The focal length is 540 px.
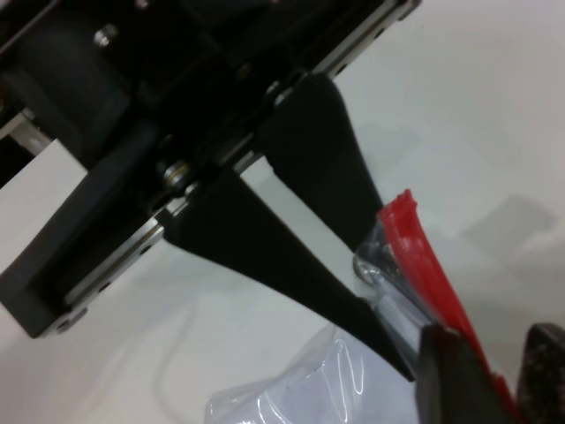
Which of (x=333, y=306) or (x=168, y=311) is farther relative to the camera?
(x=168, y=311)

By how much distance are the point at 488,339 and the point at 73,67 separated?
0.630ft

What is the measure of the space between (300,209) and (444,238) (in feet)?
0.33

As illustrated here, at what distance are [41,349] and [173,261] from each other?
13.1 centimetres

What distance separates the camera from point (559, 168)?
0.26 meters

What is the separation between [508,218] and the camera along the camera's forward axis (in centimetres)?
25.6

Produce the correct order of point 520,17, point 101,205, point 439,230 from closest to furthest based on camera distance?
point 101,205 → point 439,230 → point 520,17

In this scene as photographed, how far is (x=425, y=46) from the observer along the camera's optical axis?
37.1 centimetres

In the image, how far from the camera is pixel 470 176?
0.28 metres

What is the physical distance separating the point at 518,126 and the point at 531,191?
0.147 feet

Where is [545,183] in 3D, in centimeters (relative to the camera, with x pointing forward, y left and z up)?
(25.7, -12.7, 1.6)

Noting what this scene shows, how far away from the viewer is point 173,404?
306 millimetres

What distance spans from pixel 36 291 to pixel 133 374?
21.9 cm

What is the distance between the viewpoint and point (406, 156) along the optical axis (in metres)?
0.32

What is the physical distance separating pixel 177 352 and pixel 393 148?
0.18 metres

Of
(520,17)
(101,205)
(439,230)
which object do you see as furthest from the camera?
(520,17)

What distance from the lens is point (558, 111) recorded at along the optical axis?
0.908 ft

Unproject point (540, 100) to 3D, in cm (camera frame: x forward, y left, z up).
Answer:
(28.8, -14.0, 6.2)

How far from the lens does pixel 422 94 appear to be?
343mm

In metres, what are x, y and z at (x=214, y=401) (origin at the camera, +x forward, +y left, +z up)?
(0.290, 0.034, -0.099)

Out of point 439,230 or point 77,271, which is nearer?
point 77,271

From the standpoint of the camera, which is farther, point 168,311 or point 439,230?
point 168,311

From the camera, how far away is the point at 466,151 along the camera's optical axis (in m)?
0.29
